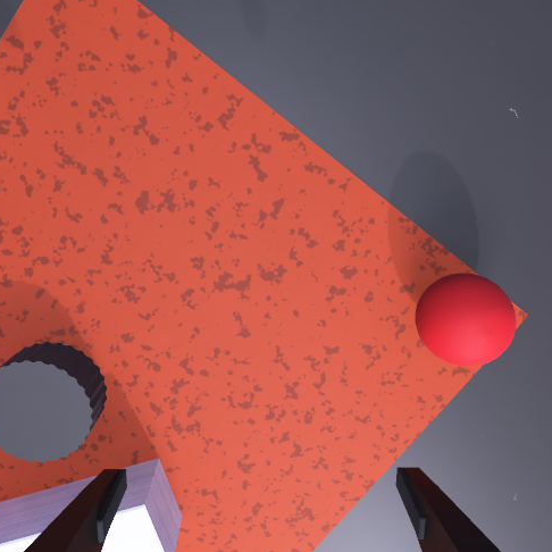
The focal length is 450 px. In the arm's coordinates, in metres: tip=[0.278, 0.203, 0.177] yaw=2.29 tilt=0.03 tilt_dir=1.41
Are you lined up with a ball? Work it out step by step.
Ball: at (465, 319)
Spot straight below the gripper: (258, 356)
Error right in the image: about 0.080 m
Error up in the image: about 0.031 m
Image right, in the arm's axes = (cos(yaw), sin(yaw)) = (cos(2.29), sin(2.29)) = (-0.659, 0.752)
Image up, in the arm's axes = (-sin(yaw), cos(yaw)) = (-0.752, -0.659)
Move = error right * image right + error up * image up = 0.080 * (-0.659, 0.752) + 0.031 * (-0.752, -0.659) = (-0.076, 0.040) m
Goal = tip + move = (0.278, 0.203) + (-0.076, 0.040) = (0.202, 0.243) m
Length of the move = sqrt((-0.076)^2 + 0.040^2) = 0.086 m
Lined up (within 0.02 m)? 0.086 >= 0.02, so no
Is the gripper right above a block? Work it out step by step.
Block: at (127, 538)
Spot straight below the gripper: (258, 356)
Error right in the image: about -0.058 m
Error up in the image: about -0.071 m
Image right, in the arm's axes = (cos(yaw), sin(yaw)) = (cos(2.29), sin(2.29)) = (-0.659, 0.752)
Image up, in the arm's axes = (-sin(yaw), cos(yaw)) = (-0.752, -0.659)
Move = error right * image right + error up * image up = -0.058 * (-0.659, 0.752) + (-0.071) * (-0.752, -0.659) = (0.092, 0.003) m
Goal = tip + move = (0.278, 0.203) + (0.092, 0.003) = (0.370, 0.206) m
Length of the move = sqrt(0.092^2 + 0.003^2) = 0.092 m
Lined up (within 0.02 m)? 0.092 >= 0.02, so no
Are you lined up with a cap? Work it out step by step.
Cap: at (42, 402)
Spot straight below the gripper: (258, 356)
Error right in the image: about -0.095 m
Error up in the image: about -0.011 m
Image right, in the arm's axes = (cos(yaw), sin(yaw)) = (cos(2.29), sin(2.29)) = (-0.659, 0.752)
Image up, in the arm's axes = (-sin(yaw), cos(yaw)) = (-0.752, -0.659)
Move = error right * image right + error up * image up = -0.095 * (-0.659, 0.752) + (-0.011) * (-0.752, -0.659) = (0.071, -0.064) m
Goal = tip + move = (0.278, 0.203) + (0.071, -0.064) = (0.349, 0.139) m
Length of the move = sqrt(0.071^2 + (-0.064)^2) = 0.096 m
Lined up (within 0.02 m)? 0.096 >= 0.02, so no
